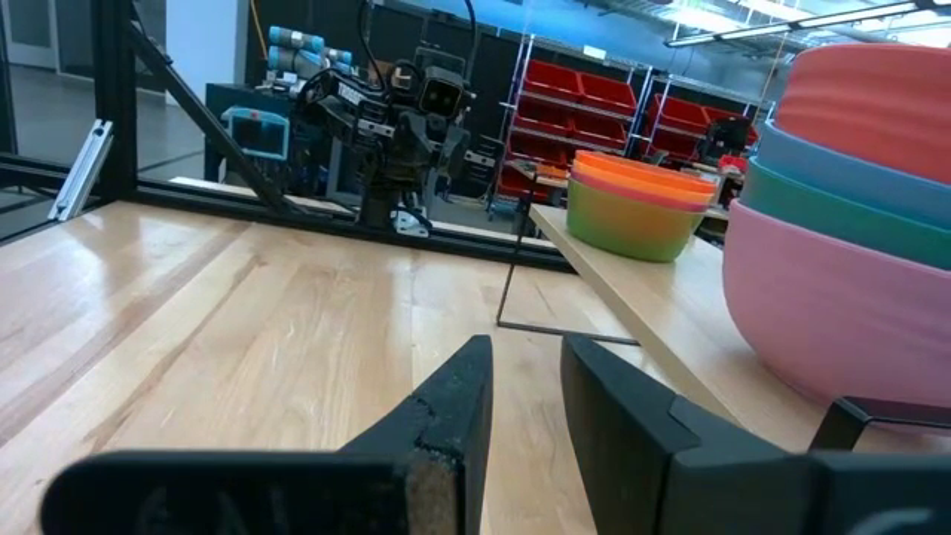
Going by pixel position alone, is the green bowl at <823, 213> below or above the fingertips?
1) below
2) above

2

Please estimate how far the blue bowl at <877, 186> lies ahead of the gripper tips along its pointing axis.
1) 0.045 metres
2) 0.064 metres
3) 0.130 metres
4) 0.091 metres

2

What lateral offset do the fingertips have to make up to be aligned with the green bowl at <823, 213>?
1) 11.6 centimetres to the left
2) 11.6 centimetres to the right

2

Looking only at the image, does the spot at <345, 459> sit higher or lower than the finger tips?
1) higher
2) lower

2

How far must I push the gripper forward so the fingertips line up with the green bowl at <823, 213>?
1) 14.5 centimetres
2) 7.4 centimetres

2

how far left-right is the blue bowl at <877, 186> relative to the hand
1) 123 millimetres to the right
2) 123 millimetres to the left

1

